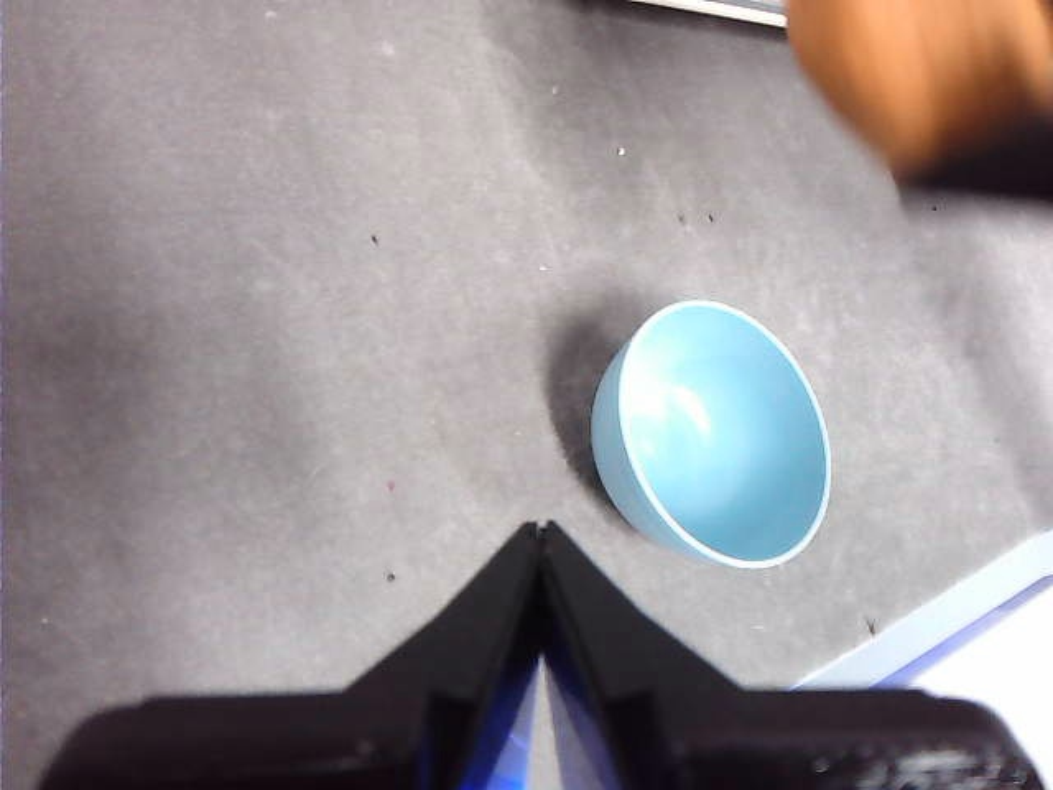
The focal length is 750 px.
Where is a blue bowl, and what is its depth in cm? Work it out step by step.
Pixel: (711, 445)
Edge pixels: (598, 389), (829, 474)
Apparent span = √((829 - 598)² + (474 - 389)²) = 246 px
True span ≈ 11.7 cm
Depth = focal length × true span / apparent span = 750 × 11.7 / 246 = 35.7 cm
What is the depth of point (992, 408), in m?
0.536
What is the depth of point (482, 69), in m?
0.400
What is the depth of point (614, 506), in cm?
35.6
